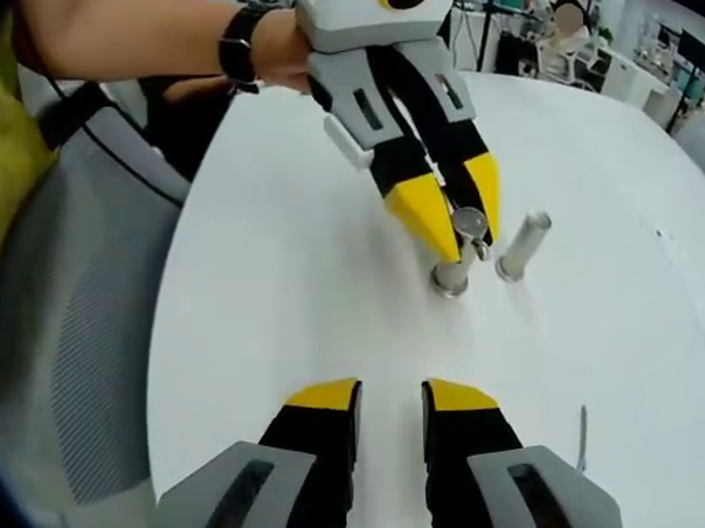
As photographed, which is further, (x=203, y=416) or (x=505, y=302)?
(x=505, y=302)

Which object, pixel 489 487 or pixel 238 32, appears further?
pixel 238 32

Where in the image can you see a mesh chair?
(69, 333)

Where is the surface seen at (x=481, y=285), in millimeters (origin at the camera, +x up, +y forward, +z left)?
(-17, 208, -99)

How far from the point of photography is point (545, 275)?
0.206m

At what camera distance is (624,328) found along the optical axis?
16.5 cm

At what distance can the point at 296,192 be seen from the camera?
28.4cm

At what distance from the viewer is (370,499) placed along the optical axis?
0.432 ft

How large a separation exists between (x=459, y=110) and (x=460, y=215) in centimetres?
6.0

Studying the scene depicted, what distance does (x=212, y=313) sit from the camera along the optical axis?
0.213m

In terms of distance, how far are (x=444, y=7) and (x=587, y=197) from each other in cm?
28.5

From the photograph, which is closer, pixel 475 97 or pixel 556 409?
pixel 556 409

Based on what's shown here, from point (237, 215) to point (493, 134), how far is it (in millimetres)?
333

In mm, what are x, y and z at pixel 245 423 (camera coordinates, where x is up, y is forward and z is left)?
(-106, 164, 74)

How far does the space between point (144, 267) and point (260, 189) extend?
0.501 feet

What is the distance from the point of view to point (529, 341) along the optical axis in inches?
6.99

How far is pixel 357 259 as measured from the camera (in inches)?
9.12

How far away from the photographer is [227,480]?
1.82 inches
